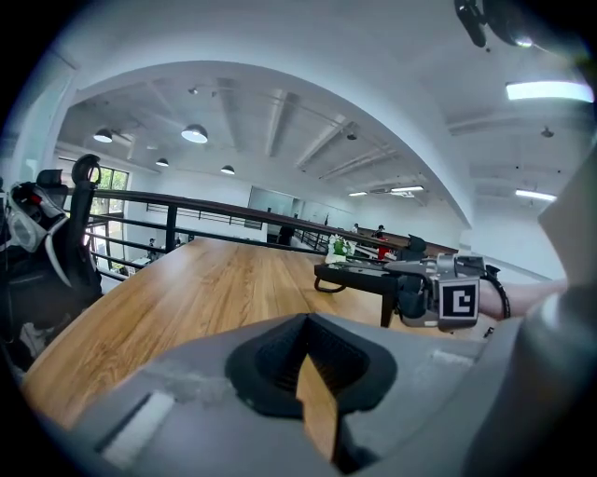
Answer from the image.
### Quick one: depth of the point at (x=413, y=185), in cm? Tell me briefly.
Looking through the camera, the point at (x=413, y=185) is about 323.6 centimeters away.

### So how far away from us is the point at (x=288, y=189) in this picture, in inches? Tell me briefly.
The camera sees the point at (x=288, y=189) at a depth of 202.2 inches.

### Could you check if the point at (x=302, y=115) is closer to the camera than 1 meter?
no

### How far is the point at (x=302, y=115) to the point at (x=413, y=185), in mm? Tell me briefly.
The real-world distance between the point at (x=302, y=115) and the point at (x=413, y=185) is approximately 3469 millimeters.

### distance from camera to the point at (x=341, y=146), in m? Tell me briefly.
The distance from the camera to the point at (x=341, y=146) is 3.189 meters.

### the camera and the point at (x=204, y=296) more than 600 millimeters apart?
no

